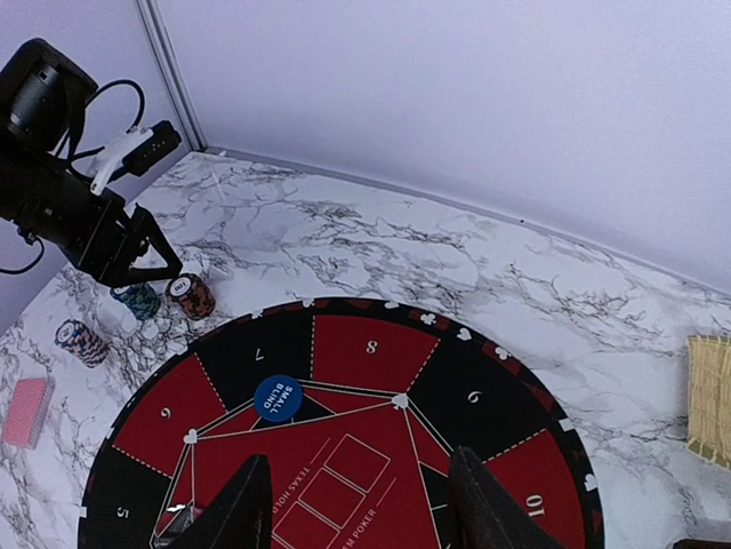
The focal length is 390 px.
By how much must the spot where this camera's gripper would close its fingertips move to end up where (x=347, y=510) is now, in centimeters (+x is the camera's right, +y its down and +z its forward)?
(-0.8, 14.2, 18.7)

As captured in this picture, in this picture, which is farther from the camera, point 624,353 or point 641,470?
point 624,353

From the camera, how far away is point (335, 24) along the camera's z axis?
432 millimetres

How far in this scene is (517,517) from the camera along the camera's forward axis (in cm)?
6.1

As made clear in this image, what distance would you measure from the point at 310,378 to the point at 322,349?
3.3cm

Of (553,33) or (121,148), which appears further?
(553,33)

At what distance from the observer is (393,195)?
54.4 centimetres

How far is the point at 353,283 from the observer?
1.465ft

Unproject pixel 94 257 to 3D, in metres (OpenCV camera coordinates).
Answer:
(-0.199, -0.011, 0.255)

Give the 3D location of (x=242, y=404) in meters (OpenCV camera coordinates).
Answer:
(-0.109, 0.128, 0.357)

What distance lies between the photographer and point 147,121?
661 millimetres

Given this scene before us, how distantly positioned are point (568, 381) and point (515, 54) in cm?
33.4

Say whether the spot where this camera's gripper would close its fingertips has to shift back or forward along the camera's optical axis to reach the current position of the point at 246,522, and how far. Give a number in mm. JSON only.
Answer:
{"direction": "back", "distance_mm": 25}

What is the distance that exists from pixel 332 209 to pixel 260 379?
0.261 meters

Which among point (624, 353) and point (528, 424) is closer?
point (528, 424)

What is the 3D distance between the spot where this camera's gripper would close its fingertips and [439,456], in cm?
24.2

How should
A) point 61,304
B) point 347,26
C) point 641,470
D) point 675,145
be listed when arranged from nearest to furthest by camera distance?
point 641,470, point 675,145, point 347,26, point 61,304

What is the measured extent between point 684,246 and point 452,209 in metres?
0.315

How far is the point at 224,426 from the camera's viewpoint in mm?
343

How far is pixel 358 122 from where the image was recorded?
1.757 feet

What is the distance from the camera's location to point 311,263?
18.69 inches

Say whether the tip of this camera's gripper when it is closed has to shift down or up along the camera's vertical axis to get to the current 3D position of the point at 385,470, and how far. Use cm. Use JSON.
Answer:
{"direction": "down", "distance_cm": 11.3}

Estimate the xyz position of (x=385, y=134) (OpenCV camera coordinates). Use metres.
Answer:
(0.041, -0.190, 0.524)

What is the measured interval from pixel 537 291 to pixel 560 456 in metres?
0.185

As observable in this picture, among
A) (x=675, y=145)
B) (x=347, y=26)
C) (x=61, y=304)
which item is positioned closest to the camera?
(x=675, y=145)

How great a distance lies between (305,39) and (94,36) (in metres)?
0.394

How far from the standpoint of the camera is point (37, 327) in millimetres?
466
